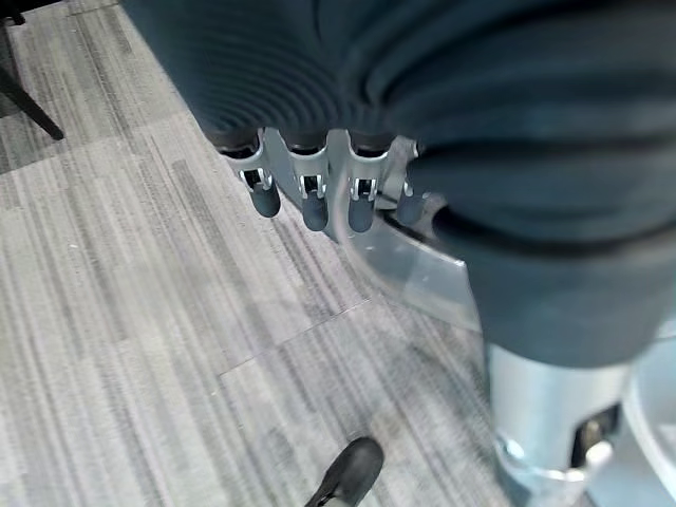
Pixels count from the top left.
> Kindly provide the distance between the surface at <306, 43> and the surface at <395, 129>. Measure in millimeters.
23 millimeters.
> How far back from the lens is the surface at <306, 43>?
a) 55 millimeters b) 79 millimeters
a
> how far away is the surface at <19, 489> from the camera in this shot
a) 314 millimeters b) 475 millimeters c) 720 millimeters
b
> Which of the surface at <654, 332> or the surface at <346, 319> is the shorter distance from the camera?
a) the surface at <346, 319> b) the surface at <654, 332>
b
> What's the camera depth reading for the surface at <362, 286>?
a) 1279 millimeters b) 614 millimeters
b
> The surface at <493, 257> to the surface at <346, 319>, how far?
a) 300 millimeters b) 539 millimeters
b
